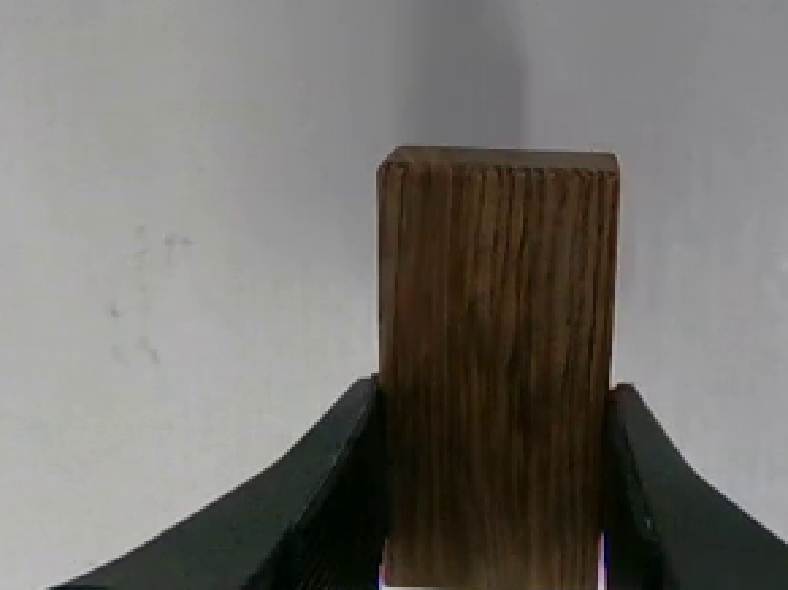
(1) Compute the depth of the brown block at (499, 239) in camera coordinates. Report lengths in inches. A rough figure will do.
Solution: 5in
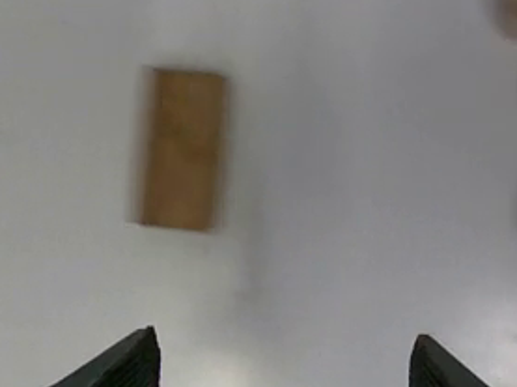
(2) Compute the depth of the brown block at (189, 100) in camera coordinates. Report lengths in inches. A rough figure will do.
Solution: 11in
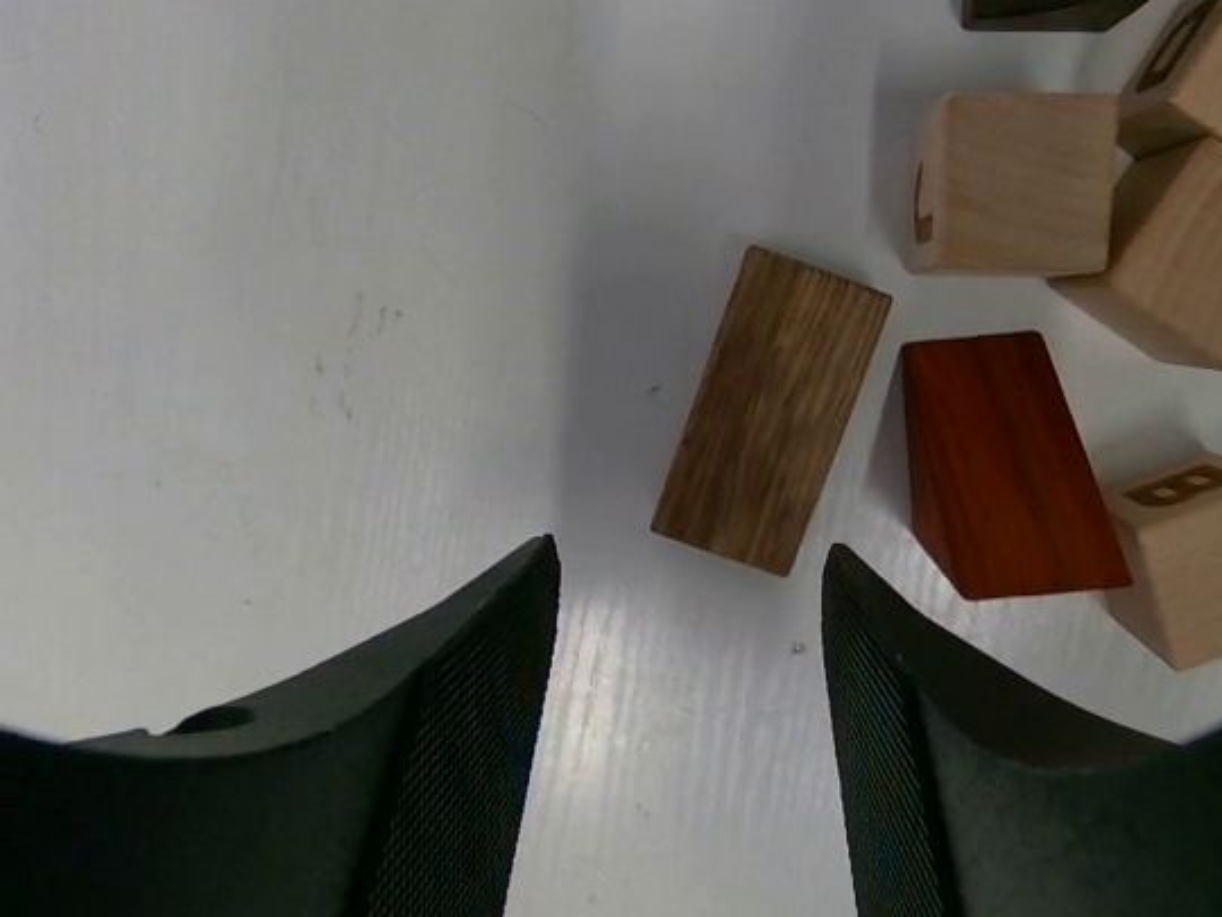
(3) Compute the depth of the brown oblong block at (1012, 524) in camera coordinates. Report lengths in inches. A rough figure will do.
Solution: 6in
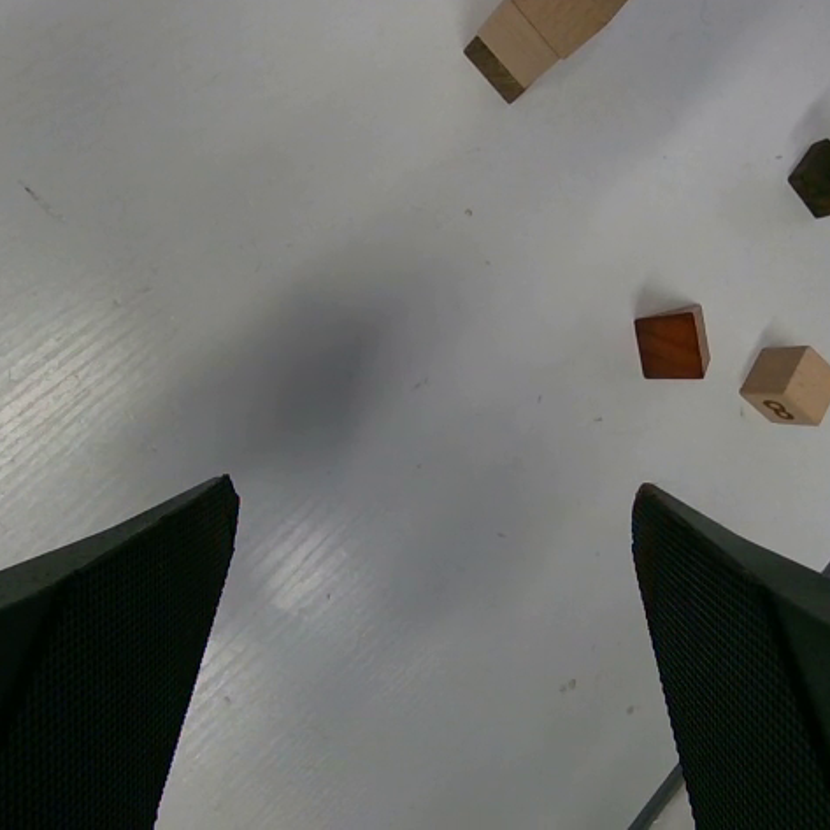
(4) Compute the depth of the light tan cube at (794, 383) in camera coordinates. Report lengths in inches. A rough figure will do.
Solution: 13in
